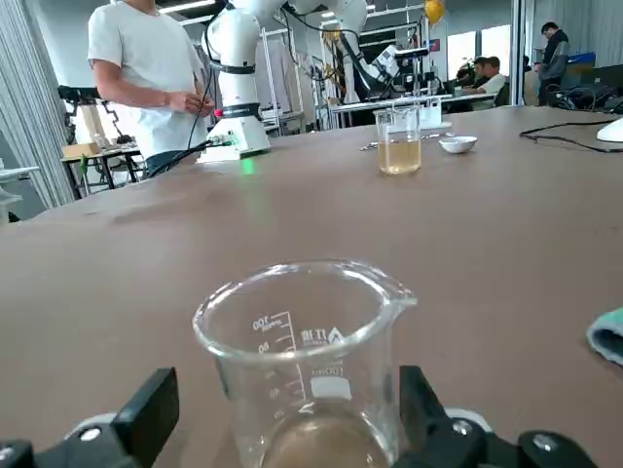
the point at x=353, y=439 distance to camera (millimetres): 144
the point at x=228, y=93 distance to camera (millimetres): 1102
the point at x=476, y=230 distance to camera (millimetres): 339
